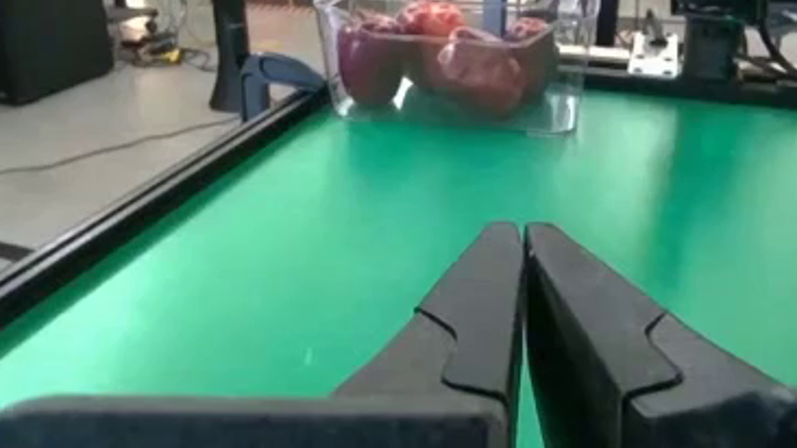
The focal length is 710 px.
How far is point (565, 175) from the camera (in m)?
0.550
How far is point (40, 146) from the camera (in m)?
2.877
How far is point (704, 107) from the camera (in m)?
0.695
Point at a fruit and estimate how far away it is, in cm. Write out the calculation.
Location: (366, 51)
Edges: (370, 16), (370, 105)
Size in pixels = 105 - 16 = 89 px
Real size ~ 8.2 cm
Depth = focal length * real size / size in pixels = 710 * 8.2 / 89 = 65.4 cm
